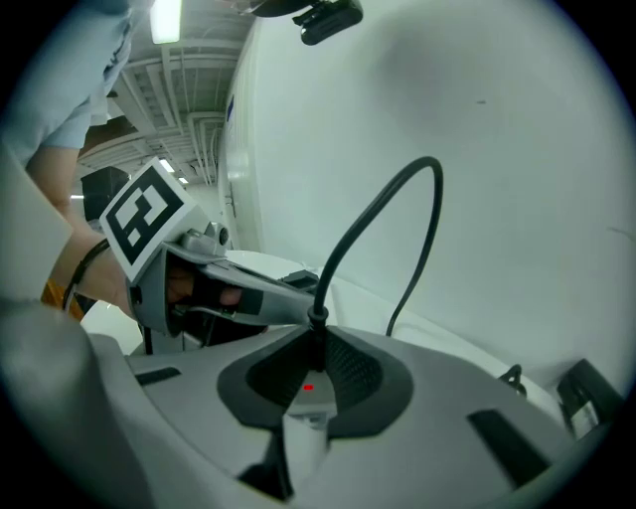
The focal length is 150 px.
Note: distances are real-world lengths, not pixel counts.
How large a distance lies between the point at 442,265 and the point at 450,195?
71 millimetres

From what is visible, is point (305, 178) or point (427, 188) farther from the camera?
point (305, 178)

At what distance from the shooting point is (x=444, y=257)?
0.414ft

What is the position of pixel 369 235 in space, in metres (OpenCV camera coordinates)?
(0.073, -0.026, 0.212)

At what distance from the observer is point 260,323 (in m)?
0.10

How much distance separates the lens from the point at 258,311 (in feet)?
0.34

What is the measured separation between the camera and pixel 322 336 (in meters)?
0.10

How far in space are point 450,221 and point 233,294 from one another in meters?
0.20

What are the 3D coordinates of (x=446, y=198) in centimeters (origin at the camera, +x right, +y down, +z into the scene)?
(12.2, -5.2, 11.4)

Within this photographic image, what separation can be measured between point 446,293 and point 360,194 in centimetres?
17.1

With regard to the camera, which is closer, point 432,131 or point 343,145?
point 432,131

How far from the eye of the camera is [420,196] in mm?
136

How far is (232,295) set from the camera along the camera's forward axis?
9.6 cm

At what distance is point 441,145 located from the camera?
0.332 ft

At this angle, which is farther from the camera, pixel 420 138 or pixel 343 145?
pixel 343 145

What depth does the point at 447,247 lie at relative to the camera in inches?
4.81

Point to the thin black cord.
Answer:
[334, 263]

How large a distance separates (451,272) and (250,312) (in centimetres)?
18.5
